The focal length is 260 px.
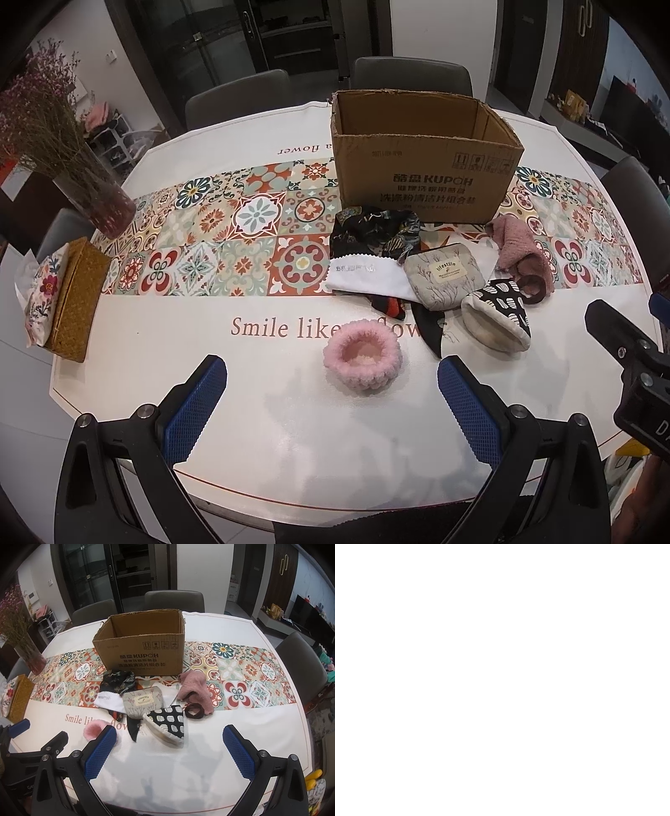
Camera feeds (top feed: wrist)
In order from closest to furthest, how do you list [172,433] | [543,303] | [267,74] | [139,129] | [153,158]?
[172,433]
[543,303]
[267,74]
[153,158]
[139,129]

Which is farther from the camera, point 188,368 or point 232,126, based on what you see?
point 232,126

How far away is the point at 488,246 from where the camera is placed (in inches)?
13.07

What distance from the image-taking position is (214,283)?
1.194ft

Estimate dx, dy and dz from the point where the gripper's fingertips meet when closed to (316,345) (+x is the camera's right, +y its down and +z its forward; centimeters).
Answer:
(-1.8, 3.8, 17.3)

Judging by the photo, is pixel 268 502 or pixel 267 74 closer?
pixel 268 502

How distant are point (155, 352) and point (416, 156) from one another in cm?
45.5

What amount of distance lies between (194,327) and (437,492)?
38.9cm

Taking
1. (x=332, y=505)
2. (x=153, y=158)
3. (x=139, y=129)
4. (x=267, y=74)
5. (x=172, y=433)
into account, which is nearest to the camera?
(x=172, y=433)

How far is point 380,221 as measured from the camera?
12.28 inches

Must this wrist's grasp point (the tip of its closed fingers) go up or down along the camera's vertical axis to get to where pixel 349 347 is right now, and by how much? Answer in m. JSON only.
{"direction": "down", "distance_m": 0.030}

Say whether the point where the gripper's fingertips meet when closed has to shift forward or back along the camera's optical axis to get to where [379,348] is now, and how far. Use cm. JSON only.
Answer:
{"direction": "forward", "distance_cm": 13.6}

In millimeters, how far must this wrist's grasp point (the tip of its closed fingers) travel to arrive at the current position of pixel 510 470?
101

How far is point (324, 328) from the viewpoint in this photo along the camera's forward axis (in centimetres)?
31.2

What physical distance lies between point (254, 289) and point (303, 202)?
0.557ft

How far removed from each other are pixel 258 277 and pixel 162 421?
0.30m

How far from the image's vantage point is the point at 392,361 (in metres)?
0.24

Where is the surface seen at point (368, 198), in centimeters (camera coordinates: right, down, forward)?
(4.8, -11.3, 32.3)

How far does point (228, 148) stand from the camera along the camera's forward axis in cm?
54.9

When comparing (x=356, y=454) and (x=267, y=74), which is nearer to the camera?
(x=356, y=454)

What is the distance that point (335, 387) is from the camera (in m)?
0.28

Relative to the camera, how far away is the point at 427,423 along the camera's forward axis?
0.25 meters

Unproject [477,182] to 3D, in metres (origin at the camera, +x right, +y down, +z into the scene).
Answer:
(0.185, -0.131, 0.272)

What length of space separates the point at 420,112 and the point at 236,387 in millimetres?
477

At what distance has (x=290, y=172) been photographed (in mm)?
456

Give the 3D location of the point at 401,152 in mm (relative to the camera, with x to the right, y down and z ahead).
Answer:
(77, -146, 251)

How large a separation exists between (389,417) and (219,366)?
21.9 centimetres
